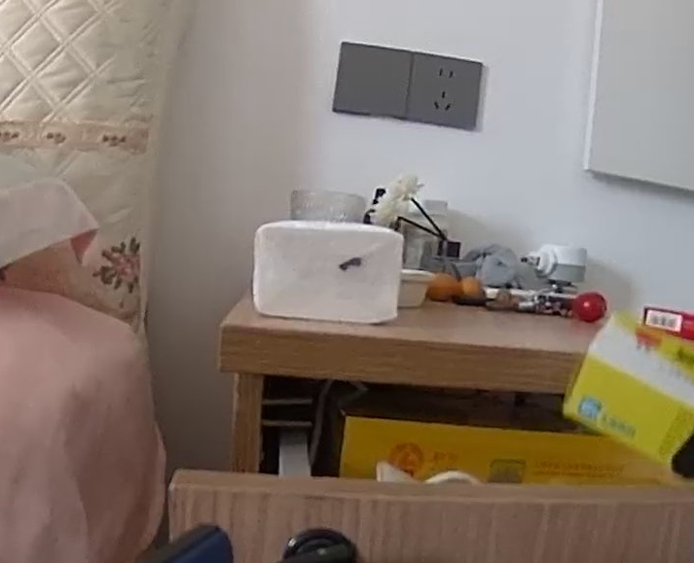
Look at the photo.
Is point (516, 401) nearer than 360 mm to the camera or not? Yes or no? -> no
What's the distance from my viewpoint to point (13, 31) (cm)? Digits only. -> 66.5
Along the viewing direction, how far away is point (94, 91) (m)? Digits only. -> 0.681
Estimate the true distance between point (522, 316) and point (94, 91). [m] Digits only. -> 0.473
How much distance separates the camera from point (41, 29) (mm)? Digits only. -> 668
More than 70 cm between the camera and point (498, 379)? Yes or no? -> no
